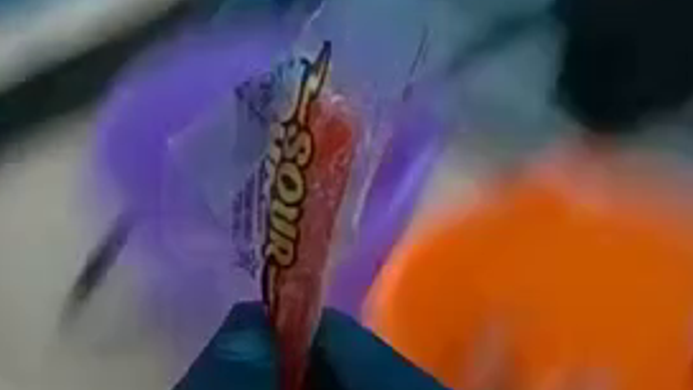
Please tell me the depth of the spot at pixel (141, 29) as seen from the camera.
68.3 centimetres

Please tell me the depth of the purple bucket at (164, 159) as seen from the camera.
48.0 centimetres

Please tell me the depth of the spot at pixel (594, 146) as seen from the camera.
178.2 centimetres

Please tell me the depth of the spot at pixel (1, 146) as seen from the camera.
60.4 centimetres

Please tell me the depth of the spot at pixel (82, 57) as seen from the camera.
66.3 centimetres

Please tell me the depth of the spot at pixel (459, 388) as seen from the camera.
39.2 centimetres

